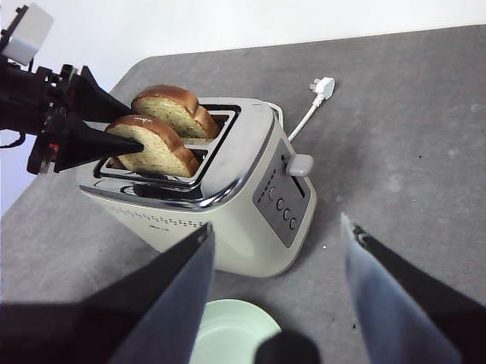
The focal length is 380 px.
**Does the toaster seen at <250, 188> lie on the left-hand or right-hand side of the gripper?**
left

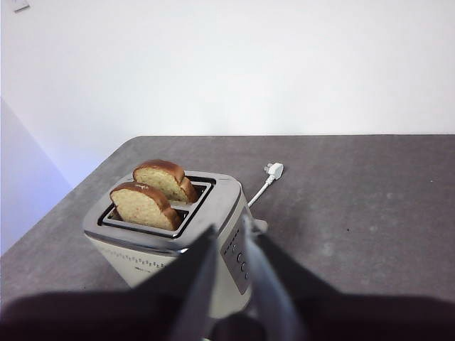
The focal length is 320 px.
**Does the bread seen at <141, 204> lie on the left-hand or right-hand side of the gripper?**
left

